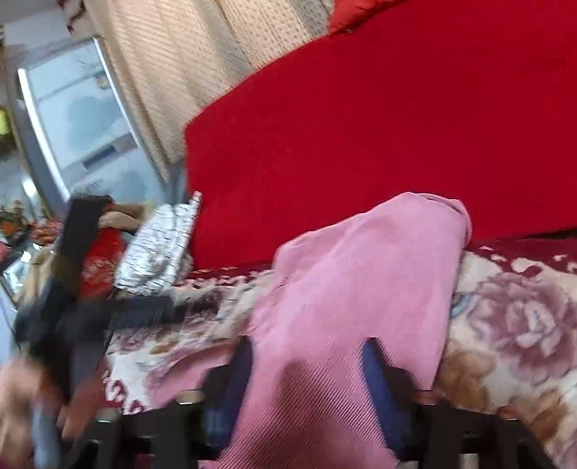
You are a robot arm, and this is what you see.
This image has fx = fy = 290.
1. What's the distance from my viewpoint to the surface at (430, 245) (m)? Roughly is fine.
0.22 m
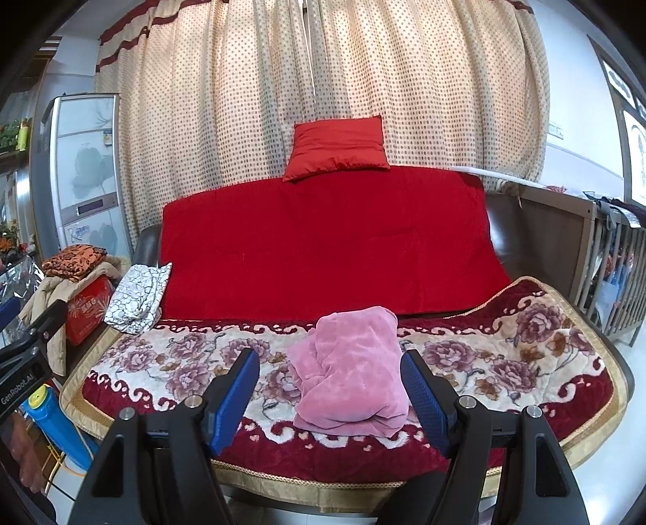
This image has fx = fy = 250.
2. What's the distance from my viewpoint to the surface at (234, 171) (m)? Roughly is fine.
1.07 m
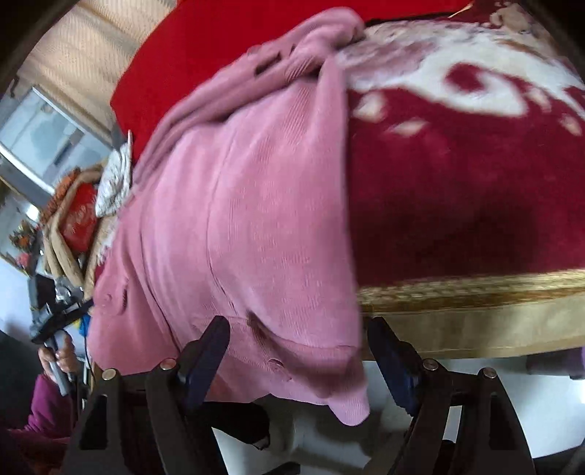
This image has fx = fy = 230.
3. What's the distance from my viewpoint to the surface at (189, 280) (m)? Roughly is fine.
0.15 m
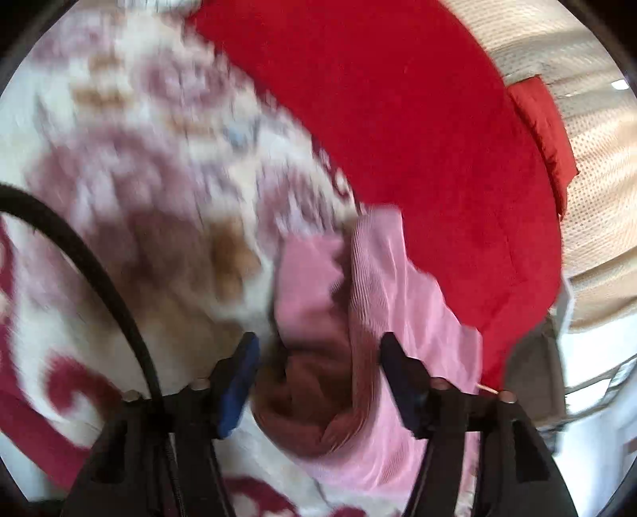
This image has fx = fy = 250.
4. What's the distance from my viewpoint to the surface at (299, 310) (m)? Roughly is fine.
0.15 m
